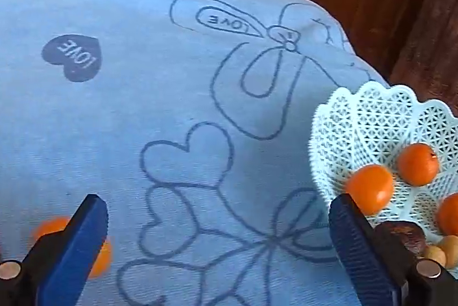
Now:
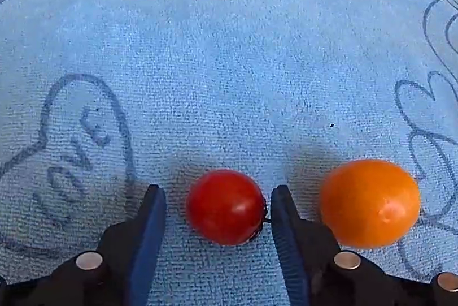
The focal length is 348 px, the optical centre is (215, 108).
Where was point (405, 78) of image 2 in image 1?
[155, 139]
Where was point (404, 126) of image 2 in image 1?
[143, 182]
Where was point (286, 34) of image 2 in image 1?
[50, 126]
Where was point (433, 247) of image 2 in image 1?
[158, 281]
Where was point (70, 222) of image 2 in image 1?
out of view
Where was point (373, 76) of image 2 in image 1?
[122, 144]
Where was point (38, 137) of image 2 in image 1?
out of view
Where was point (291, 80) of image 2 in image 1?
[43, 163]
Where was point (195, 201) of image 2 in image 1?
out of view
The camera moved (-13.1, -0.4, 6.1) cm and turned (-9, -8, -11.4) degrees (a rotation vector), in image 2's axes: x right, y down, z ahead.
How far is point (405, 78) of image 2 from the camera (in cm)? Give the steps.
Match in image 1: (155, 139)
Lens distortion: too large to triangulate
Depth ≈ 20.5 cm
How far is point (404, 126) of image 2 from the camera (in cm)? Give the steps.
Match in image 1: (143, 182)
Lens distortion: too large to triangulate
Depth ≈ 17.9 cm
